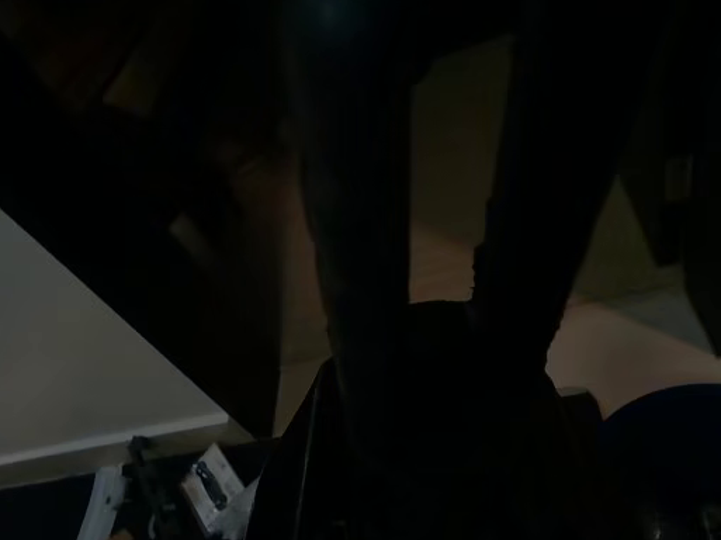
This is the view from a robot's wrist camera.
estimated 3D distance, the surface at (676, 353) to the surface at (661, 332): 0.04 m.
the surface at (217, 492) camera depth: 0.97 m.
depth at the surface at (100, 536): 1.01 m.
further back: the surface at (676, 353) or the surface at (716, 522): The surface at (676, 353).
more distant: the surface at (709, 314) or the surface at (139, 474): The surface at (139, 474).
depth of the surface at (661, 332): 0.90 m.
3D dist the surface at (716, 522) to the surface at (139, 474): 0.86 m.
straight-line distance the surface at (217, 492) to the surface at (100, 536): 0.24 m.
